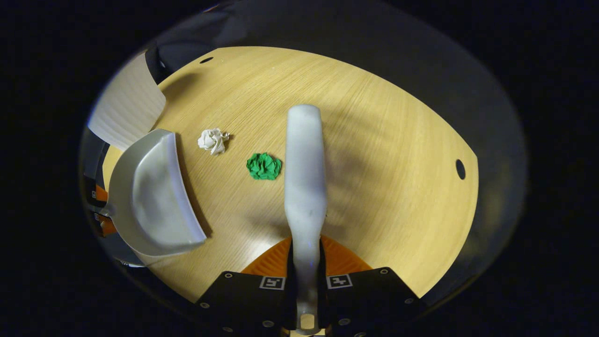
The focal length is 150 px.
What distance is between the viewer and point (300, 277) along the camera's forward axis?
8.8 cm

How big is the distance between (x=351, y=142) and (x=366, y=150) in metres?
0.03

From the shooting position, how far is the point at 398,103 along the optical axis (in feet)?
0.81

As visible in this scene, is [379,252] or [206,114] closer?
[379,252]

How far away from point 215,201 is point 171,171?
0.389ft

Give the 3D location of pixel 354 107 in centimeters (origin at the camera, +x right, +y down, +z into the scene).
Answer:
(9.7, -13.1, 23.1)

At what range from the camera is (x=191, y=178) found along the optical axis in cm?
18.7

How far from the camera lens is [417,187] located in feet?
0.62

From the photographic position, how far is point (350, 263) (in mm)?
87

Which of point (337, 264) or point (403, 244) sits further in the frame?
point (403, 244)

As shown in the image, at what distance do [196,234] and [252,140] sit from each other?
18.3cm

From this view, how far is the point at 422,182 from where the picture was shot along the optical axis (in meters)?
0.19

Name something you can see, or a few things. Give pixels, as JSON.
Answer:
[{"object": "dustpan", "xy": [151, 196]}, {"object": "white wad", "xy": [212, 140]}, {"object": "bin", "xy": [126, 109]}, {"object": "green wad", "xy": [264, 166]}, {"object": "broom handle", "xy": [304, 177]}]

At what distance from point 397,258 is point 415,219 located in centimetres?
7.4

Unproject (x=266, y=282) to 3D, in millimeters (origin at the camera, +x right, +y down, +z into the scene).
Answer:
(-20, 77, 66)

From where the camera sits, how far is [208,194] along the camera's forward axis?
18.0 cm

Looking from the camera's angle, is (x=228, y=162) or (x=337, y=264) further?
(x=228, y=162)

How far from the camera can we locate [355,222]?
0.581 ft
